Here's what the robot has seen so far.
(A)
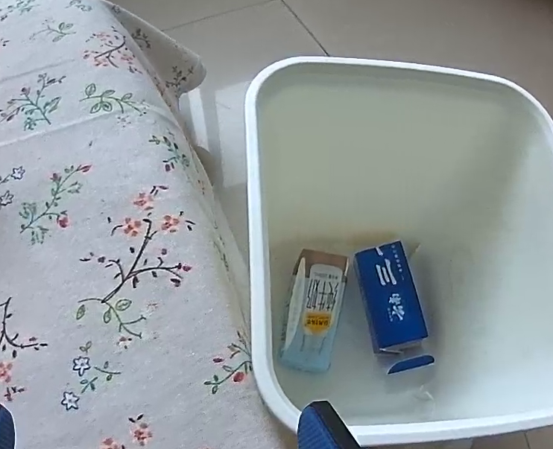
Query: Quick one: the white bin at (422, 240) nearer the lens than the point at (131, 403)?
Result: no
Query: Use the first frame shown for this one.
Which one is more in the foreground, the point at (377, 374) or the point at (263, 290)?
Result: the point at (263, 290)
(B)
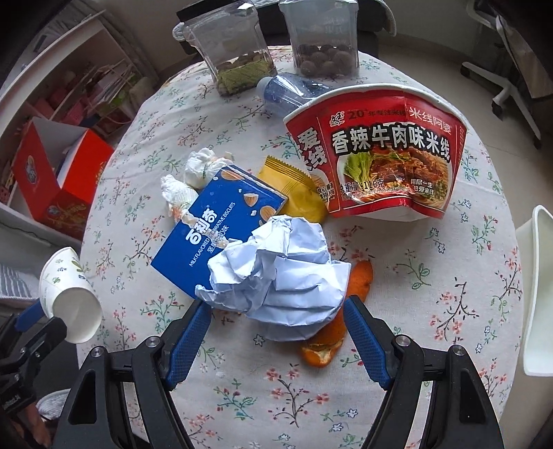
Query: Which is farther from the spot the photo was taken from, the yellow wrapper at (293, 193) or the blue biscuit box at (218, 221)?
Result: the yellow wrapper
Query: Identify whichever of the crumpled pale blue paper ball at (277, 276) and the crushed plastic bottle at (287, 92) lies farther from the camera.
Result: the crushed plastic bottle
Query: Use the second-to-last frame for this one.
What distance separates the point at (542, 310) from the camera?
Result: approximately 0.289 meters
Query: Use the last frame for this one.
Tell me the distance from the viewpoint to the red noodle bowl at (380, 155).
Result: approximately 0.111 meters
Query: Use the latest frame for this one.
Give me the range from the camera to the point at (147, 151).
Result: approximately 0.264 meters
